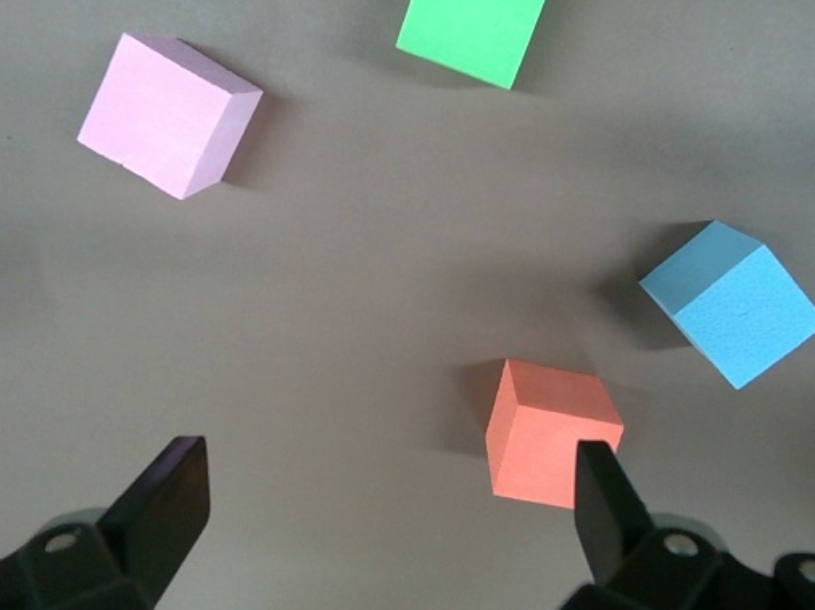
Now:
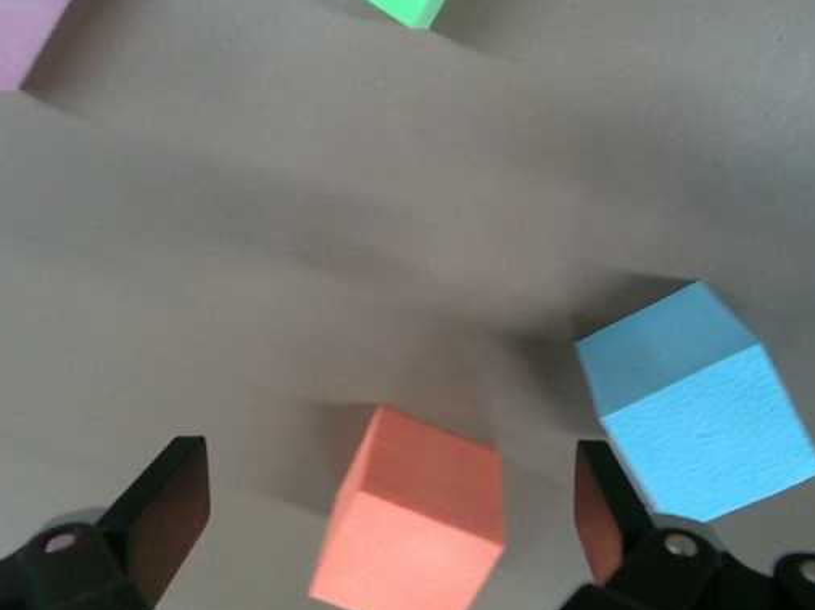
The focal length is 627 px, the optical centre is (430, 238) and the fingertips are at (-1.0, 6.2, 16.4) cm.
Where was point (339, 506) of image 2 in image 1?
[495, 432]
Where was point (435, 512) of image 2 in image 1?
[571, 411]
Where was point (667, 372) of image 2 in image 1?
[709, 278]
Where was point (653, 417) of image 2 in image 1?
[707, 308]
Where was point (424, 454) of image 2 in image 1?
[548, 381]
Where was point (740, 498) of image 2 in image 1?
[778, 351]
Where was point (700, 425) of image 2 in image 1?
[739, 307]
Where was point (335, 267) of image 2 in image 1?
[459, 262]
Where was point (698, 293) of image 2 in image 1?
[717, 227]
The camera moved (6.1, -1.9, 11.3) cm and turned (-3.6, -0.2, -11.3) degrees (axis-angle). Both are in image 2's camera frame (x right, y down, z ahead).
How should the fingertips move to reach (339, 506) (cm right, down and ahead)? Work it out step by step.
Same point in image 1: (495, 432)
Lens distortion: small
Corrected for the turn = (495, 432) rotated by (3.6, 0.2, 11.3) degrees = (461, 399)
Shift in x = 461 - 339 = 122 px
Pixels from centre = 461 - 430 = 31 px
Depth = (focal length × move right - pixels from centre × move ahead) / shift = (627 × 6.1 - 31 × 11.3) / 122 = (3824.7 - 350.3) / 122 = 3474.4 / 122 = 28.5 cm
Right of the camera = (x - centre x) × depth / focal length = (339 - 430) × 28.5 / 627 = -4.1 cm
Down from the camera = (y - centre y) × depth / focal length = (506 - 238) × 28.5 / 627 = 12.2 cm
Offset = (right, down, depth) - fingertips = (-4.1, 12.2, 28.5) - (-1.0, 6.2, 16.4) = (-3.1, 6.0, 12.1) cm
Would the fingertips close on that exact spot? no
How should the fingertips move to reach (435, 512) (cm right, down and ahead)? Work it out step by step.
Same point in image 1: (571, 411)
Lens distortion: small
Corrected for the turn = (571, 411) rotated by (3.6, 0.2, 11.3) degrees = (539, 394)
Shift in y = 394 - 512 = -118 px
Pixels from centre = 394 - 238 = 156 px
Depth = (focal length × move down - pixels from centre × move ahead) / shift = (627 × (-1.9) - 156 × 11.3) / (-118) = (-1191.3 - 1762.8) / (-118) = -2954.1 / (-118) = 25.0 cm
Right of the camera = (x - centre x) × depth / focal length = (435 - 430) × 25.0 / 627 = 0.2 cm
Down from the camera = (y - centre y) × depth / focal length = (512 - 238) × 25.0 / 627 = 10.9 cm
Offset = (right, down, depth) - fingertips = (0.2, 10.9, 25.0) - (-1.0, 6.2, 16.4) = (1.2, 4.7, 8.6) cm
Would the fingertips close on that exact spot? no
